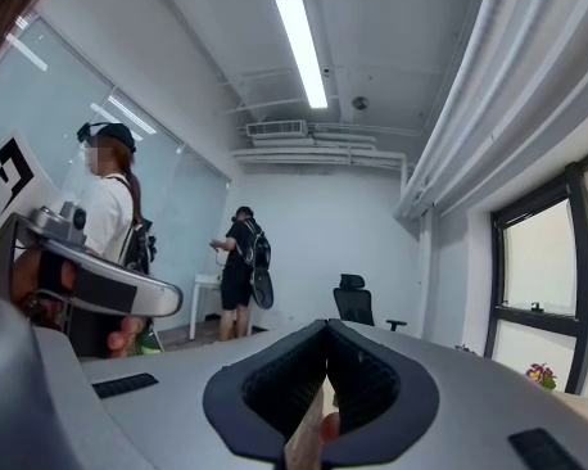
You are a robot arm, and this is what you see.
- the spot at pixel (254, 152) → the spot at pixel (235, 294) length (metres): 2.11
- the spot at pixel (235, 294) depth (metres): 2.07
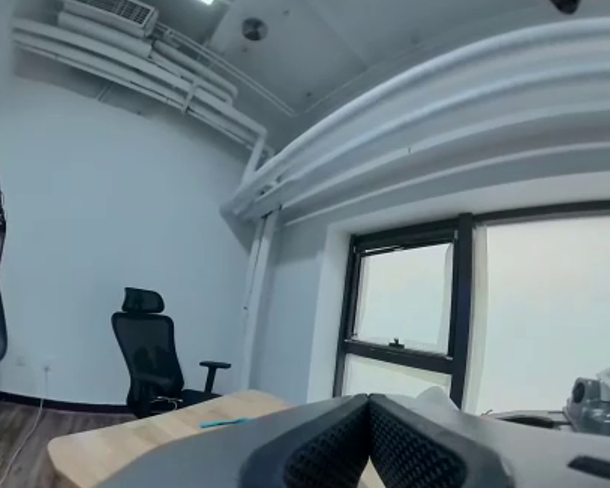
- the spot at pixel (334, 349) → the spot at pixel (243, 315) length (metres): 0.86
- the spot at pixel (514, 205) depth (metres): 0.91
